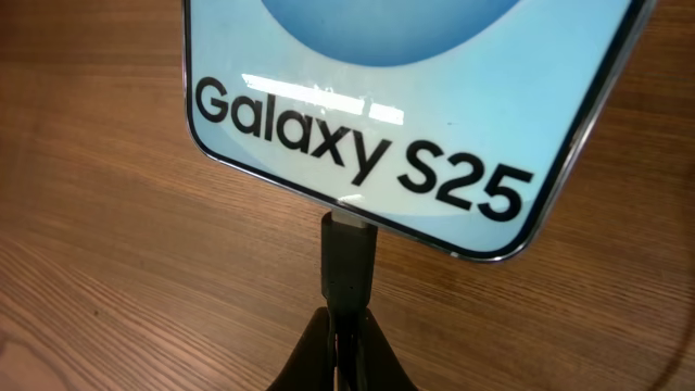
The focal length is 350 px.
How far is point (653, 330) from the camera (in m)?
0.220
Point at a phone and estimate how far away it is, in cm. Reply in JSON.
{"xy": [408, 108], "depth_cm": 5.5}
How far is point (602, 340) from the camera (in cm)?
22.8
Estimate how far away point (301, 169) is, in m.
0.066
